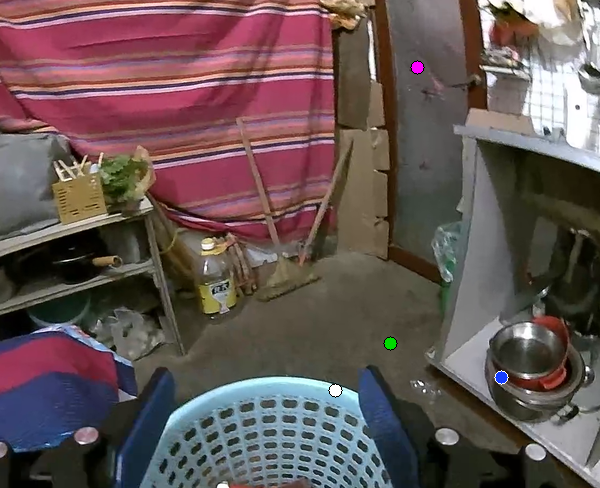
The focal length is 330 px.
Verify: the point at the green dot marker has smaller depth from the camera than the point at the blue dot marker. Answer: no
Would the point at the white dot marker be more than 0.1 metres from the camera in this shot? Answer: yes
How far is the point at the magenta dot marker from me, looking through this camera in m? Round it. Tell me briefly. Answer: Close to 1.31 metres.
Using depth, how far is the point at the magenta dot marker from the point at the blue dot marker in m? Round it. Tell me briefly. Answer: Best guess: 1.31 metres.
